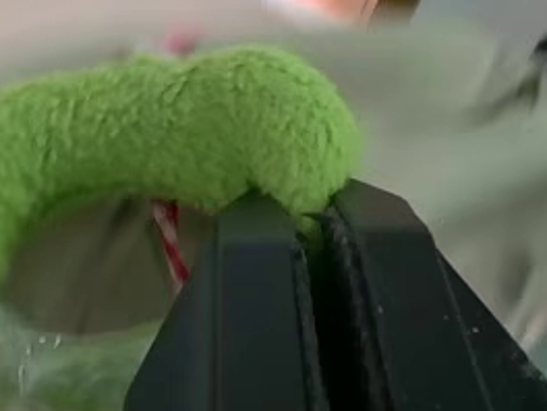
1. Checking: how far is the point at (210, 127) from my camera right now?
0.097 meters
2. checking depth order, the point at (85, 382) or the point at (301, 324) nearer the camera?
the point at (301, 324)
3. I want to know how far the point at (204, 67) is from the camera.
0.102 meters
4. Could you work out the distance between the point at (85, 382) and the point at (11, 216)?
0.023 meters
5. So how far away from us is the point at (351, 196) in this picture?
0.089 meters
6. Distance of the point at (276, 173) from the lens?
0.091 meters
